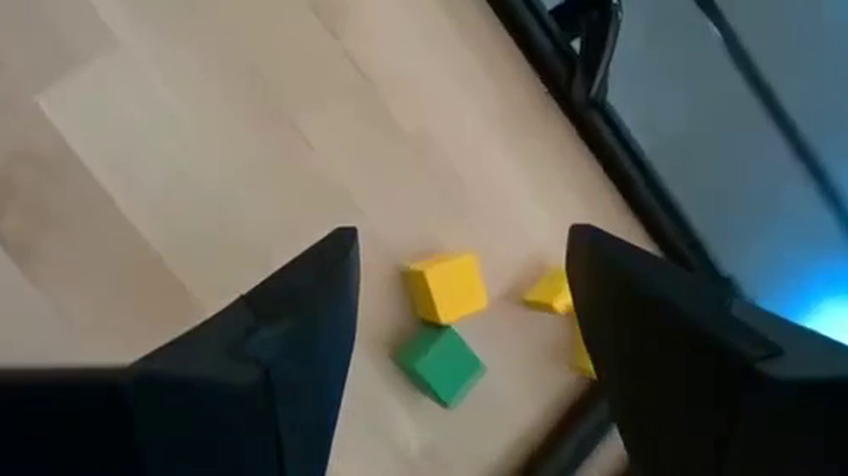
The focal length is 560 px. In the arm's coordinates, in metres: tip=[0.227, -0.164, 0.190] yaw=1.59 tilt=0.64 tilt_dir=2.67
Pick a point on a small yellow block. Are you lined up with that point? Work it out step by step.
Small yellow block: at (445, 287)
Spot straight below the gripper: (303, 270)
Gap right in the picture ≈ 0.071 m
Gap up in the picture ≈ -0.007 m
Picture right, in the arm's axes = (cos(yaw), sin(yaw)) = (cos(1.59), sin(1.59)) = (-0.019, 1.000)
Picture up, in the arm's axes = (-sin(yaw), cos(yaw)) = (-1.000, -0.019)
Move = gap right × picture right + gap up × picture up = 0.071 × (-0.019, 1.000) + (-0.007) × (-1.000, -0.019) = (0.006, 0.071) m
Goal = tip + move = (0.227, -0.164) + (0.006, 0.071) = (0.233, -0.093) m
Length of the move = √(0.006² + 0.071²) = 0.071 m
Lined up (within 0.02 m)? 0.071 ≥ 0.02, so no
